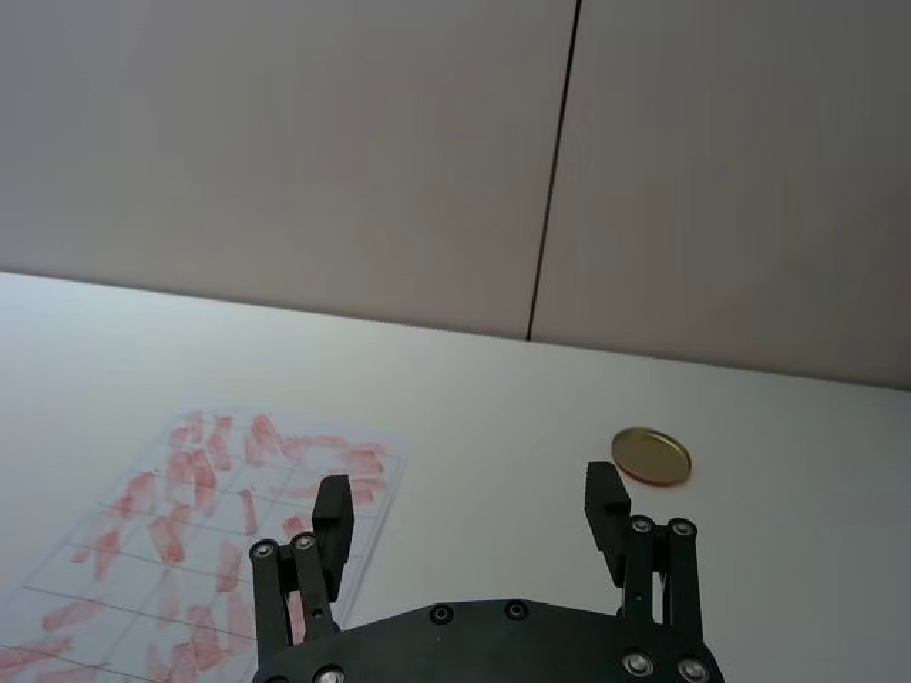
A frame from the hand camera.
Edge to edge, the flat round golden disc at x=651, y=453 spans 6.5 cm.
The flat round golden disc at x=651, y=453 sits 45.9 cm from the camera.
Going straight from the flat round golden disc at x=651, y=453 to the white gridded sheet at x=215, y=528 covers 33.7 cm.
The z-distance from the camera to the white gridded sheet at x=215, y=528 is 38.5 cm.
